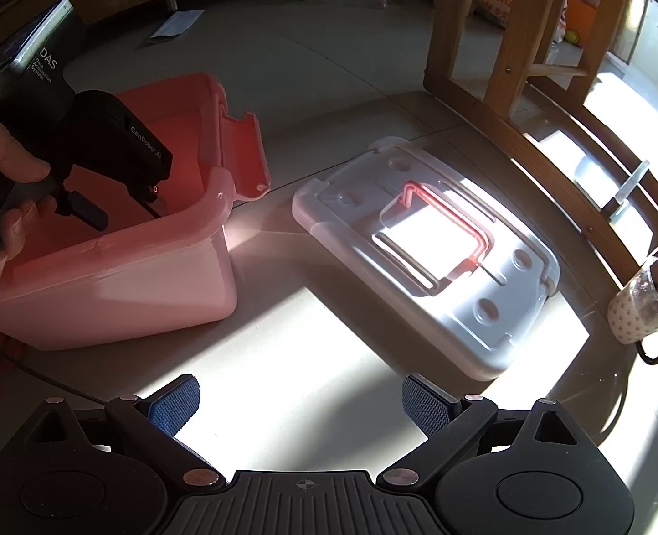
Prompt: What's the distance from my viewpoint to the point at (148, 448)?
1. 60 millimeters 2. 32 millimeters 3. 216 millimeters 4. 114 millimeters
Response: 1

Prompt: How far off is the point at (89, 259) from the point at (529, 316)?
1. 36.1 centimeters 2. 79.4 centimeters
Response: 1

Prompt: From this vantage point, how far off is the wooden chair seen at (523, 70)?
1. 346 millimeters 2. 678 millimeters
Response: 1

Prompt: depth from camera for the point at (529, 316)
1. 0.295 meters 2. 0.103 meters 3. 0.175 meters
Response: 1

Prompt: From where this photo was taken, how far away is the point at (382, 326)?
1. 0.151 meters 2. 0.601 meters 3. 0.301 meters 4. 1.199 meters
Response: 3

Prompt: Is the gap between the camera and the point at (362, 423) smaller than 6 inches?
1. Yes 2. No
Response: 2

